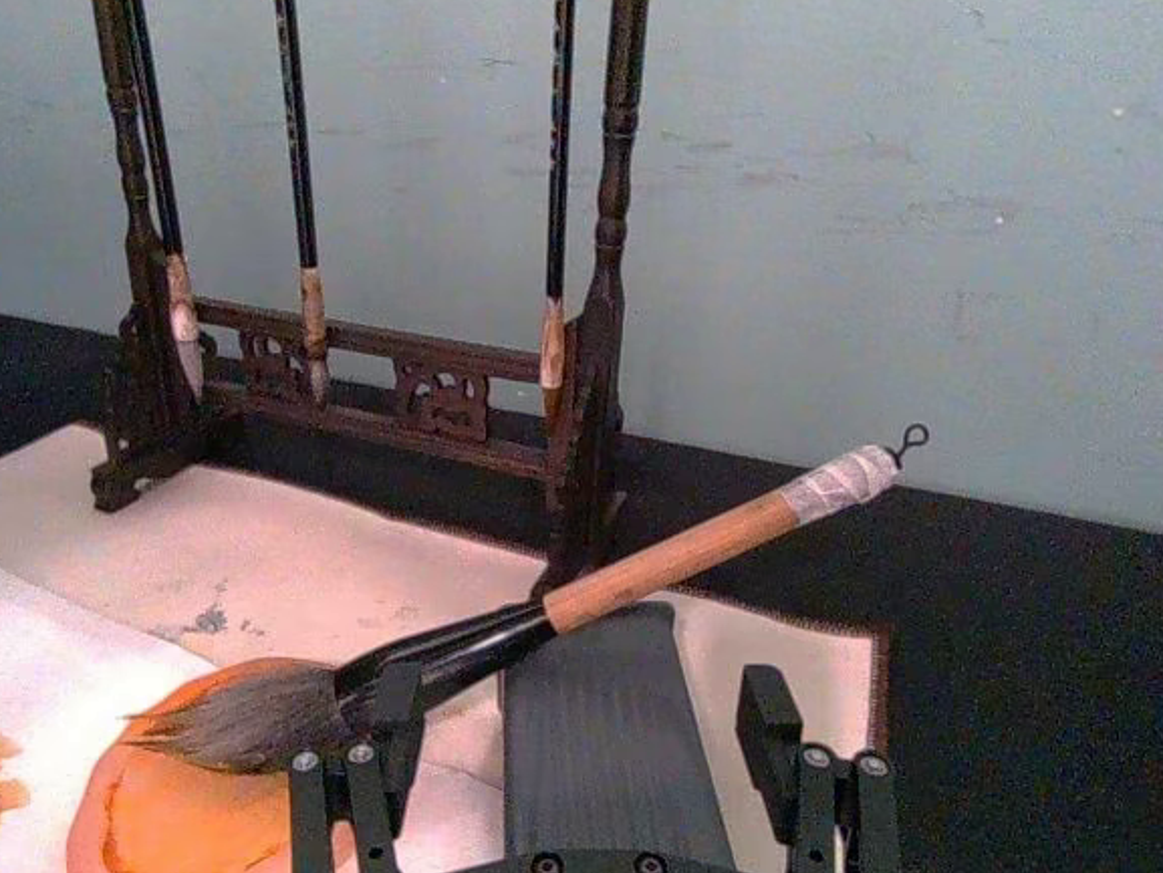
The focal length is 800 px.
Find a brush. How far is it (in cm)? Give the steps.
Location: (256, 720)
Endpoints: (177, 757), (877, 495)
Apparent size = √((877 − 177)² + (757 − 495)²) = 747 px
Physical size ≈ 23.0 cm
Distance from the camera = focal length × physical size ÷ apparent size = 800 × 23.0 ÷ 747 = 24.6 cm
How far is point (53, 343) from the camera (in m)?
0.661
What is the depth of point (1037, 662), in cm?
32.9
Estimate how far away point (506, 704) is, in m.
0.244
